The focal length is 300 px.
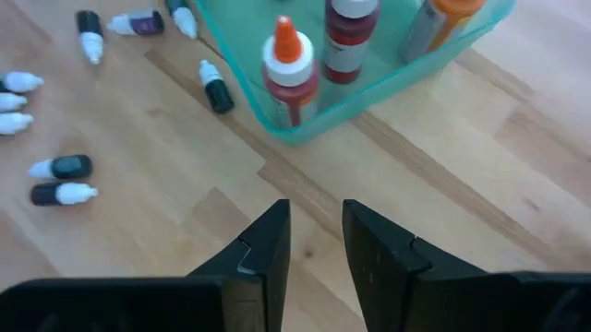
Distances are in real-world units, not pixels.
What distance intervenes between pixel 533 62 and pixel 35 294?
333 mm

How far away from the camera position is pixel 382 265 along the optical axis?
75 mm

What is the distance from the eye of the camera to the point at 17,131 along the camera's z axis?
262 millimetres

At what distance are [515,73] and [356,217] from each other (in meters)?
0.25

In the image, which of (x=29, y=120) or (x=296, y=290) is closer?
(x=296, y=290)

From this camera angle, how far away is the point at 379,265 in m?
0.08

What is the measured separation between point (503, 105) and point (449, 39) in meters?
0.08

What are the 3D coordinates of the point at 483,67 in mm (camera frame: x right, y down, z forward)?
(160, -82, 252)

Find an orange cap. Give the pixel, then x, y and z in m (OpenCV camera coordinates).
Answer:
(287, 44), at (-0.003, -0.060, 0.149)

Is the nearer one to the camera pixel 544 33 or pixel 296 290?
pixel 296 290

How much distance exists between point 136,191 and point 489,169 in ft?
0.94

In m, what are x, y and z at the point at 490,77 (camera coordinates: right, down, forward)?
(0.165, -0.074, 0.251)

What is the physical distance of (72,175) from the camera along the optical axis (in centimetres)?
24.2

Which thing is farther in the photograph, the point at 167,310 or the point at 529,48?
the point at 529,48

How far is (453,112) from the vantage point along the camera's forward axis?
9.71 inches

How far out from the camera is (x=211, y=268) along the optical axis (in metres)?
0.06

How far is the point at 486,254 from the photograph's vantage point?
0.22 m

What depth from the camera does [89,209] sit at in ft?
0.82
